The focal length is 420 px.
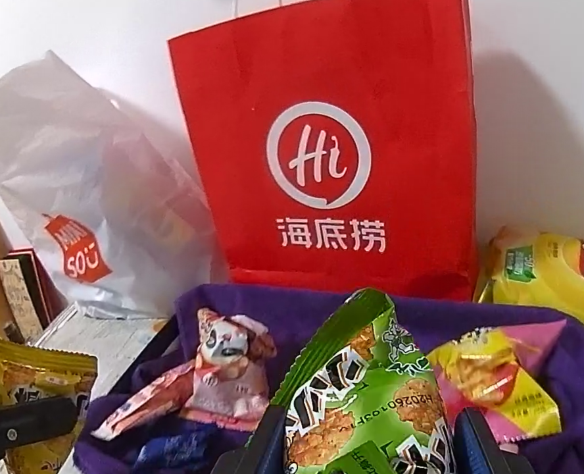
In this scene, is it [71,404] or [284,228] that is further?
[284,228]

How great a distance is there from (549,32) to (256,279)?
1.175 feet

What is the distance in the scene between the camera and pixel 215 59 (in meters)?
0.298

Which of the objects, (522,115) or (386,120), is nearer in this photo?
(386,120)

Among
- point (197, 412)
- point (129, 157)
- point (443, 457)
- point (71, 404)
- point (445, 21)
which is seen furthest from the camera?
point (129, 157)

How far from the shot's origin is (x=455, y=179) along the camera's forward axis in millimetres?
265

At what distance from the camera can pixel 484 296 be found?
0.993 feet

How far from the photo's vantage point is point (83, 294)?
453mm

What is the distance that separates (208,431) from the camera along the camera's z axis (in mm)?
256

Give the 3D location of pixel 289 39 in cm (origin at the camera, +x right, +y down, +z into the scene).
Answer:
(-0.7, -13.9, 27.0)

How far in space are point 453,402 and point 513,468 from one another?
0.522ft

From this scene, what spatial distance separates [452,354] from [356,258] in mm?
123

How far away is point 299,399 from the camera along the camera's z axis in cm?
10.5

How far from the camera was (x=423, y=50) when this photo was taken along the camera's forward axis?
23.4 cm

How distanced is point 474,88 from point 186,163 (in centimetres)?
32.8

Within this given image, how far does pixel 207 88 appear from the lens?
0.313 m

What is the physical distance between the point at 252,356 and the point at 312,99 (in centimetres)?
18.5

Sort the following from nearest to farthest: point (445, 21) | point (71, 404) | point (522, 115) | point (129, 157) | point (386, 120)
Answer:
point (71, 404) → point (445, 21) → point (386, 120) → point (522, 115) → point (129, 157)

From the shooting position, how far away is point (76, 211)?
36.7cm

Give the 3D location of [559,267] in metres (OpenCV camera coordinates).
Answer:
(0.223, 0.018, 0.298)

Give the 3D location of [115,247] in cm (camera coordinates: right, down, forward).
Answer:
(-17.3, 0.4, 38.4)

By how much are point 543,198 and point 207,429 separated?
365 mm

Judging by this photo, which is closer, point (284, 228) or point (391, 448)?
point (391, 448)
